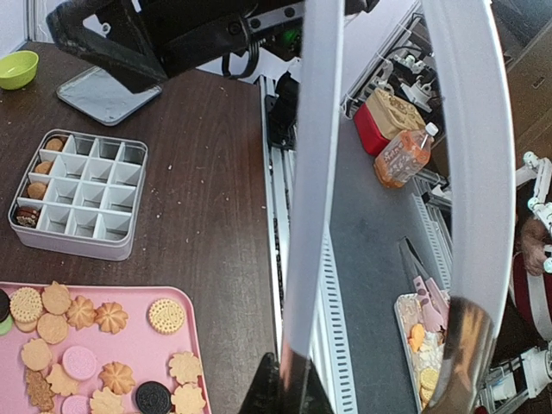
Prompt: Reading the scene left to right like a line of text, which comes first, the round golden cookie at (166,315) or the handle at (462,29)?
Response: the round golden cookie

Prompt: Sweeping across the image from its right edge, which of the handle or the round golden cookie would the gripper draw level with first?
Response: the handle

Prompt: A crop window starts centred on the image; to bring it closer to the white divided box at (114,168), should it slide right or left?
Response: left

